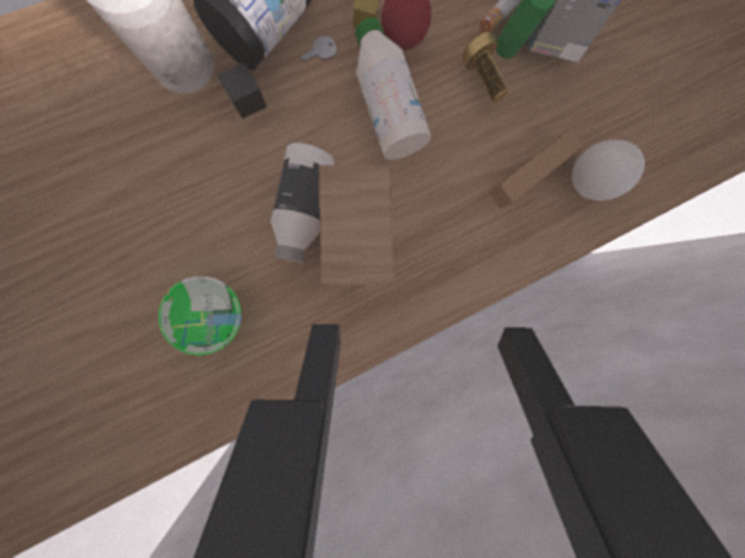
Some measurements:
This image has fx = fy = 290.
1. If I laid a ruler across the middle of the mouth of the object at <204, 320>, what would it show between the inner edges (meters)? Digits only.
0.078
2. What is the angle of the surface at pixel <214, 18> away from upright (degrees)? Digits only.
1
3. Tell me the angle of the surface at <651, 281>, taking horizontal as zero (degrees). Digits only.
90
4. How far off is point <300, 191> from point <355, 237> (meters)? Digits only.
0.145
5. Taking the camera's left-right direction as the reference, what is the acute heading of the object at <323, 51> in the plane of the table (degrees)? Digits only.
29
